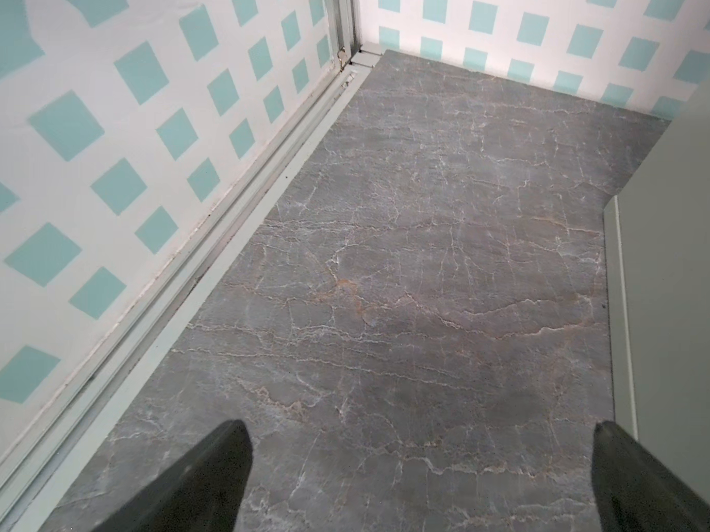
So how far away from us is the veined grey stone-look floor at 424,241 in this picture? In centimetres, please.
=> 27.6
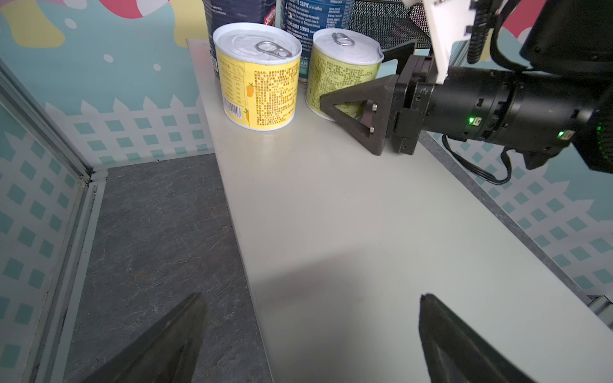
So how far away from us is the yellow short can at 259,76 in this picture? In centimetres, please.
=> 17.2
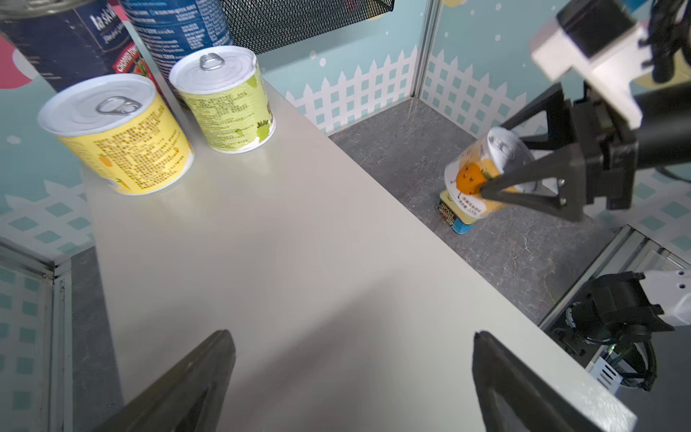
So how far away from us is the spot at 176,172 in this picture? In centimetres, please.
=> 21.8
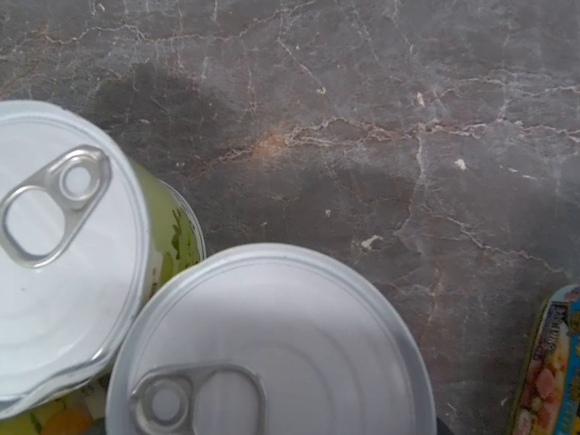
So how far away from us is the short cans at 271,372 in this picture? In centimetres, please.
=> 7.9
